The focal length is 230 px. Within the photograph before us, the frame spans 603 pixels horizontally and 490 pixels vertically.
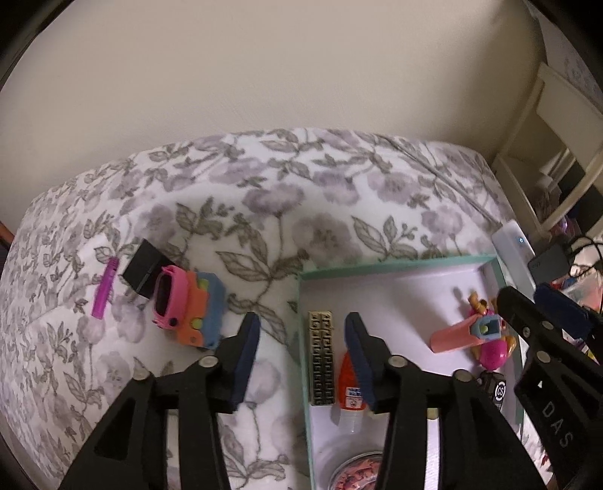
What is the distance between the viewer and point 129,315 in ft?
0.664

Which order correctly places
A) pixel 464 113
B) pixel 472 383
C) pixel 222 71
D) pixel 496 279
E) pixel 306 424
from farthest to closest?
pixel 464 113 > pixel 222 71 > pixel 496 279 > pixel 306 424 > pixel 472 383

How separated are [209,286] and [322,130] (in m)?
0.288

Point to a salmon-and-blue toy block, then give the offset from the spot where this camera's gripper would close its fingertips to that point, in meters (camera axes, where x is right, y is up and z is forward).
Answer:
(467, 334), offset (0.123, -0.021, 0.001)

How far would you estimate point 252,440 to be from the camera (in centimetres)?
15.4

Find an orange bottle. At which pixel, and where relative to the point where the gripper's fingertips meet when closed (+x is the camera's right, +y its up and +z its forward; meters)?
(349,380), offset (0.038, -0.060, 0.031)

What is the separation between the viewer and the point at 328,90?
0.287 meters

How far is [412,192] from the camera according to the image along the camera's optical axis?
26.9cm

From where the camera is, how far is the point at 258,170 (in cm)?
28.9

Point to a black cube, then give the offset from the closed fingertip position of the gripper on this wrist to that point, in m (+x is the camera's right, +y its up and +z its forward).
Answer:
[141,269], offset (-0.164, 0.024, 0.068)

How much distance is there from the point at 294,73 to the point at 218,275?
0.303m

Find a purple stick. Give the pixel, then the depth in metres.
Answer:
(105, 288), 0.207 metres

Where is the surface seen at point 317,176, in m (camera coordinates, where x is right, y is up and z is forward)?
(0.022, 0.104, 0.282)

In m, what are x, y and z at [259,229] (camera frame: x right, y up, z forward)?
(-0.044, 0.032, 0.247)

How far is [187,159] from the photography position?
1.014ft

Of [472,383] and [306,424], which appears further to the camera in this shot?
[306,424]

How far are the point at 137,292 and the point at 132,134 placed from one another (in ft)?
1.109

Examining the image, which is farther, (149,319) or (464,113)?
(464,113)

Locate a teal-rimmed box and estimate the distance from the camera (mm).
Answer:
[395, 265], 197 mm

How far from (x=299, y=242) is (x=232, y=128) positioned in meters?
0.249

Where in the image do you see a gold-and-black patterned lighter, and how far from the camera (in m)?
(321, 356), 0.173 m

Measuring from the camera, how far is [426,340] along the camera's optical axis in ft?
0.619

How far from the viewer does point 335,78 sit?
27.0 centimetres
